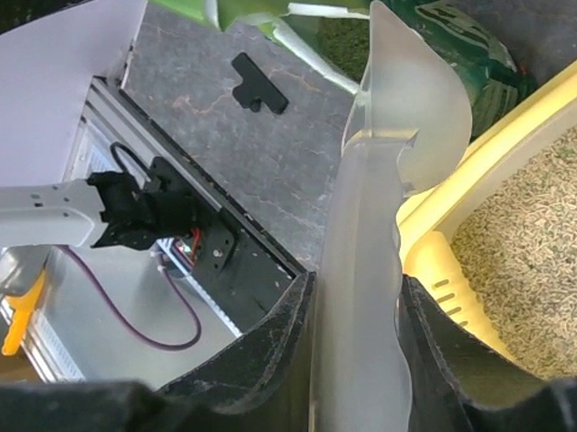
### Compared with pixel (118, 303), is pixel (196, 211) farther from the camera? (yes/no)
no

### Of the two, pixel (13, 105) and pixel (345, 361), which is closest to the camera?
pixel (345, 361)

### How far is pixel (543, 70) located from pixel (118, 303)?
roughly 726 mm

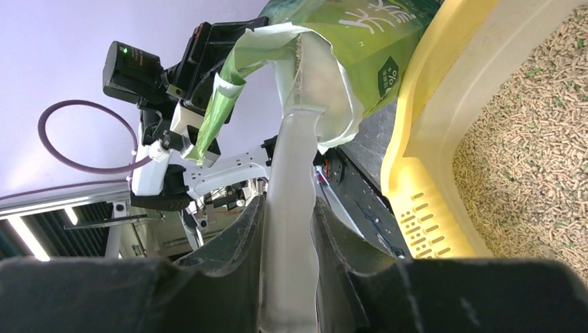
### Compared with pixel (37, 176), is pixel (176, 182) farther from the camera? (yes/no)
no

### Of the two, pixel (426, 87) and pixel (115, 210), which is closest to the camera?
pixel (426, 87)

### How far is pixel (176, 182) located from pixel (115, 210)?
roughly 455 mm

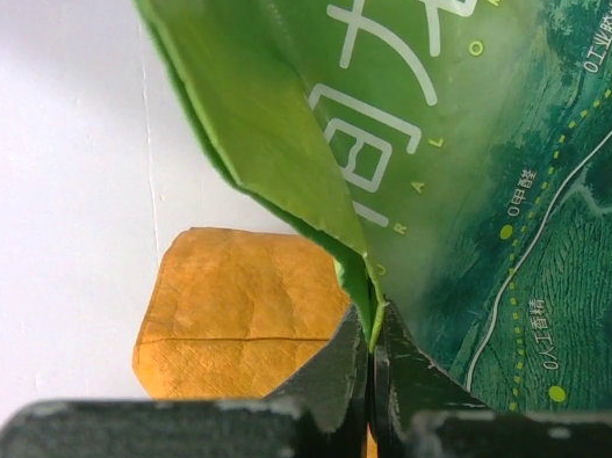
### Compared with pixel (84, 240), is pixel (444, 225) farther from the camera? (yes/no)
no

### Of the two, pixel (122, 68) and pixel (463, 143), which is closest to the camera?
pixel (463, 143)

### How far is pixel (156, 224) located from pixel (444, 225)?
roughly 436 mm

